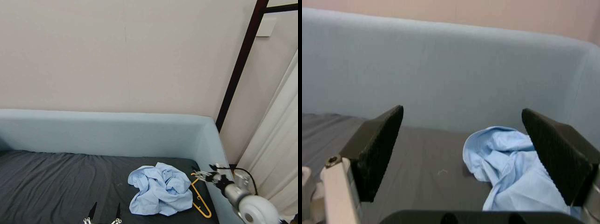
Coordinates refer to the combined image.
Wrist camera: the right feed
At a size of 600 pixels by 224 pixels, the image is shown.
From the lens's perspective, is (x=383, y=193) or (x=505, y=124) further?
(x=505, y=124)

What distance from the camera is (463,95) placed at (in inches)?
28.15

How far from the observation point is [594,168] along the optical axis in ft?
0.24

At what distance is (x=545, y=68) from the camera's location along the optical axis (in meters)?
0.68

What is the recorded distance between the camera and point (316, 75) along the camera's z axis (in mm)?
695

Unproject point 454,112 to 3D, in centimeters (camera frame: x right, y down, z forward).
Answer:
(2.3, -0.2, 73.3)

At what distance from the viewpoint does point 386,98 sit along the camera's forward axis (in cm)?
71.8

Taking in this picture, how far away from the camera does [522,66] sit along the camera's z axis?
684mm

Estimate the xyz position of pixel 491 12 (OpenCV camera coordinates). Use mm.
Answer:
(215, -386, 767)

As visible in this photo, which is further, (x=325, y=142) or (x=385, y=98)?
(x=385, y=98)

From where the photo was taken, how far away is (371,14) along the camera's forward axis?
30.23 inches

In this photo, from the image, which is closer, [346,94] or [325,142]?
[325,142]

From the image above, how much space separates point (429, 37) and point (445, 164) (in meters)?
0.42

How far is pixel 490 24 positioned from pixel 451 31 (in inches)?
9.73

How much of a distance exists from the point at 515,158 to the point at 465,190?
0.15 metres

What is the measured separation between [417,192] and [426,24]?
0.54 metres

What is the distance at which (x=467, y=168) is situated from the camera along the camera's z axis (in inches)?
19.05
